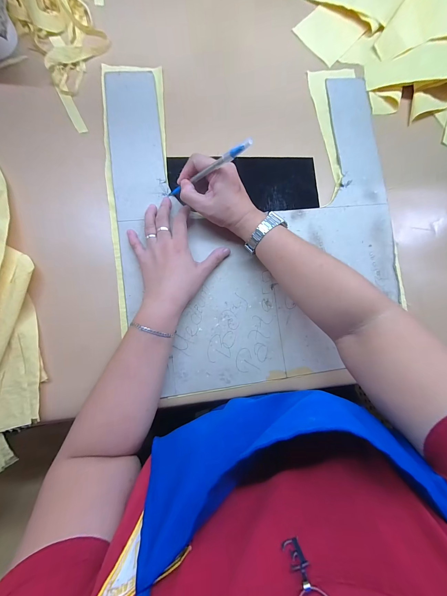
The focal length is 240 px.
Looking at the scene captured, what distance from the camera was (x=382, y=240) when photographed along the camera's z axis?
399mm

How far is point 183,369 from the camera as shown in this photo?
1.126 feet

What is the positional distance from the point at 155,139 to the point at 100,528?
46.4 centimetres

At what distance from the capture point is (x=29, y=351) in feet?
1.019

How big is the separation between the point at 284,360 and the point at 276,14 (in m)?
0.600

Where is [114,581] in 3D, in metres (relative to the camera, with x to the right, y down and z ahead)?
(-0.067, 0.175, 0.147)

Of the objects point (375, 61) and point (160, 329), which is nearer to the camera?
point (160, 329)

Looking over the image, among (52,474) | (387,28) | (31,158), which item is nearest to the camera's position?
(52,474)

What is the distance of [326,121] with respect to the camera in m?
0.411

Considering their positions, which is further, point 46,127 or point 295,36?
point 295,36

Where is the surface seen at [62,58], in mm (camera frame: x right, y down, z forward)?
(-234, -348, 345)

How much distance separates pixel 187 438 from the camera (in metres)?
0.242

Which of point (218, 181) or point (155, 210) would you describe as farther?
point (155, 210)

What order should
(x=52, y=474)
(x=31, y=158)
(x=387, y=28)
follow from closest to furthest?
(x=52, y=474) → (x=31, y=158) → (x=387, y=28)

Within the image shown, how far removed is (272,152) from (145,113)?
0.216 m

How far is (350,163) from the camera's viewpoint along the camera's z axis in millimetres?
404

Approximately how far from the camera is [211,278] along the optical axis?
365mm

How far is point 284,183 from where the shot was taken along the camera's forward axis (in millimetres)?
392

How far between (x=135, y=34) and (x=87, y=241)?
34.0cm

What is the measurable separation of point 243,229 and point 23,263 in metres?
0.300

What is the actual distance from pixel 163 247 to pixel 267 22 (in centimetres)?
45.8

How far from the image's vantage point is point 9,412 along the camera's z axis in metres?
0.301

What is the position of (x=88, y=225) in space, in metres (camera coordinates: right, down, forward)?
(-0.196, -0.105, 0.345)
